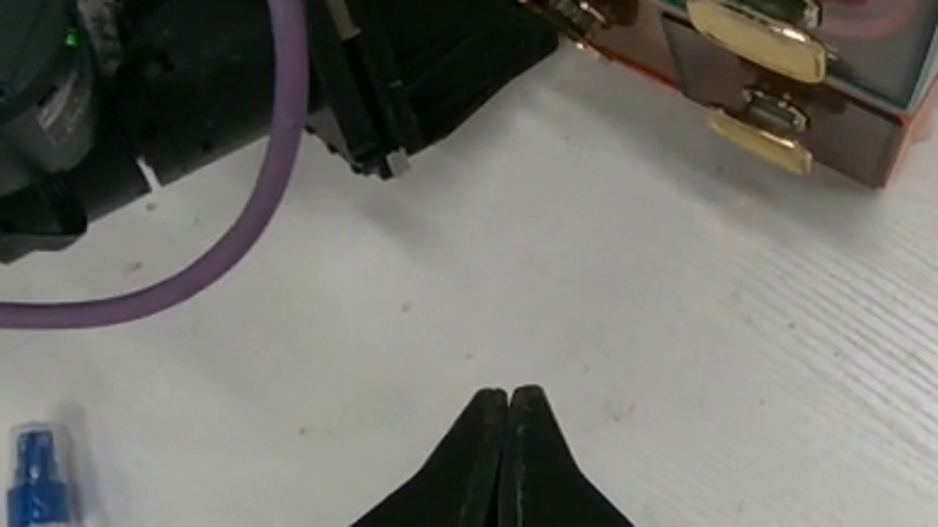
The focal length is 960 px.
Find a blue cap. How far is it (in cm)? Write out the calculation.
Position in the image: (39, 491)
Opposite edges: (39, 426), (39, 523)
Size in pixels = 523 - 426 = 97 px
Real size ≈ 3.8 cm
Distance = focal length * real size / size in pixels = 960 * 3.8 / 97 = 37.6 cm
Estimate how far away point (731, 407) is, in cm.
33.5
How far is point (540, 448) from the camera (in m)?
0.12
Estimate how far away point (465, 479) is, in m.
0.10
